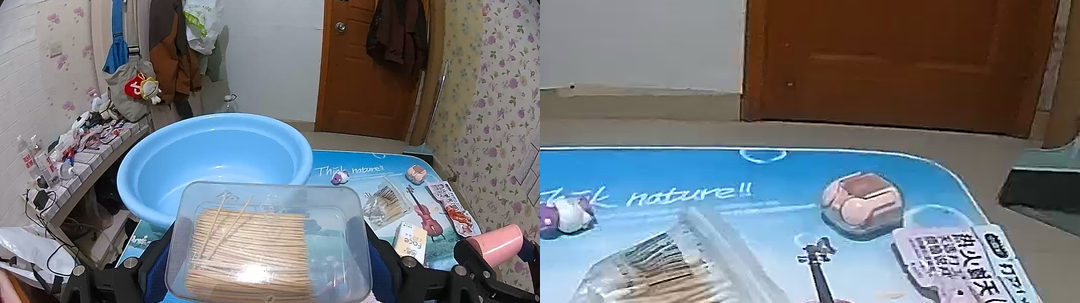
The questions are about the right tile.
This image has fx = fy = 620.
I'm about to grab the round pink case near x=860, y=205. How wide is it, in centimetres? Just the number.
5.0
